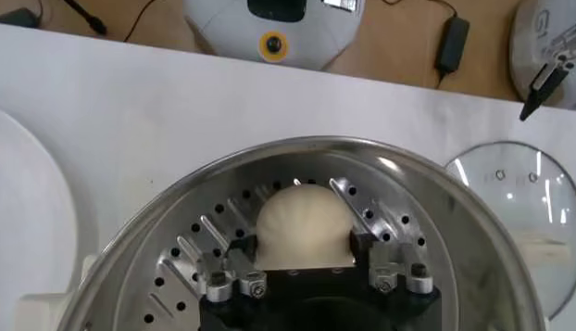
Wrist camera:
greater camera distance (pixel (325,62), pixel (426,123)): Pixel (325,62).
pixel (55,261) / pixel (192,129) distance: 20.6 cm.
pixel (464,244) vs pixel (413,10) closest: Pixel (464,244).
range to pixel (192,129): 37.5 cm.
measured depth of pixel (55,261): 33.1 cm.
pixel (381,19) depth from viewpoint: 121.8 cm.
